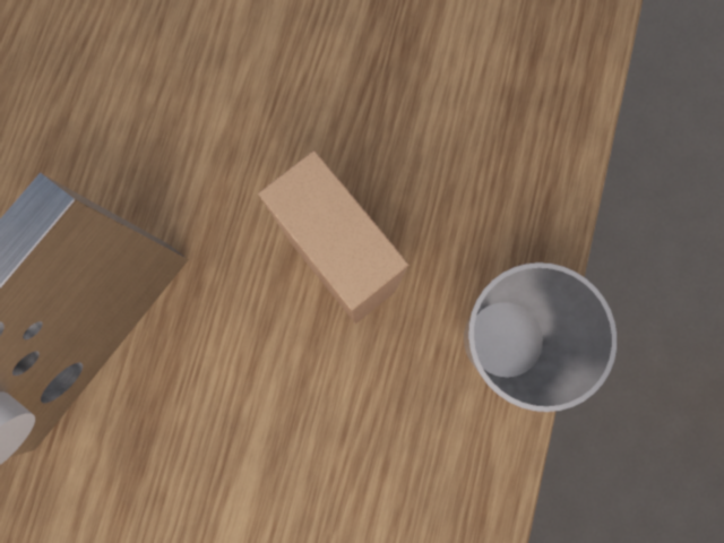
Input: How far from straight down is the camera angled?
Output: 8°
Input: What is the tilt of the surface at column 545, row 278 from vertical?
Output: 8°
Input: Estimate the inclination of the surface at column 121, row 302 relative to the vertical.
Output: 0°
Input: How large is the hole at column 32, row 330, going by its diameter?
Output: 1.3 centimetres
